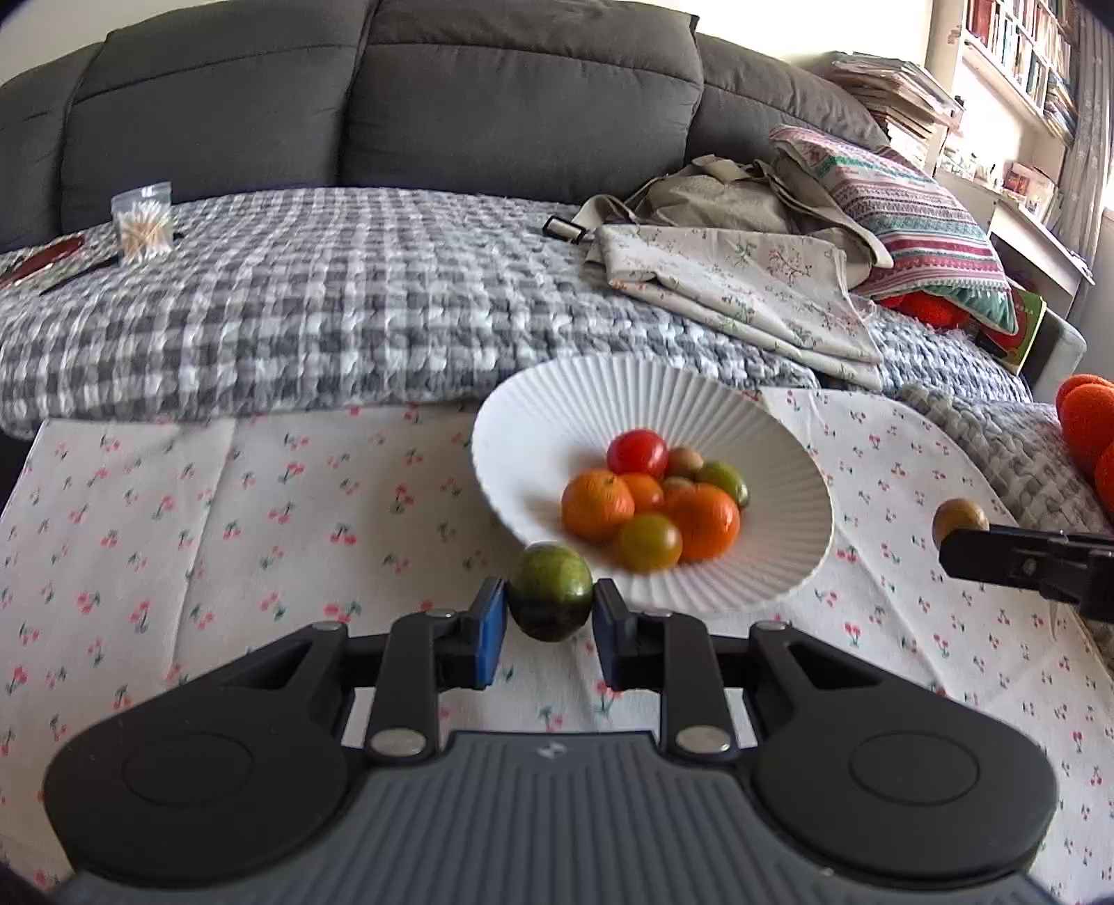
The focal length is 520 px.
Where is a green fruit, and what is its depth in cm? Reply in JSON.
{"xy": [549, 591], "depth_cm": 14.1}
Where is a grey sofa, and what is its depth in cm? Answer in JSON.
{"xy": [487, 91], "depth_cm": 65.6}
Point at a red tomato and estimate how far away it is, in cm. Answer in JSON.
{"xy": [638, 453], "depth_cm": 30.2}
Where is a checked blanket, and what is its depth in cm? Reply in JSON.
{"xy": [313, 306], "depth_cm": 34.0}
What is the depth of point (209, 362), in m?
0.305
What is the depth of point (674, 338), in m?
0.417
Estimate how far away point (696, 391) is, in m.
0.363
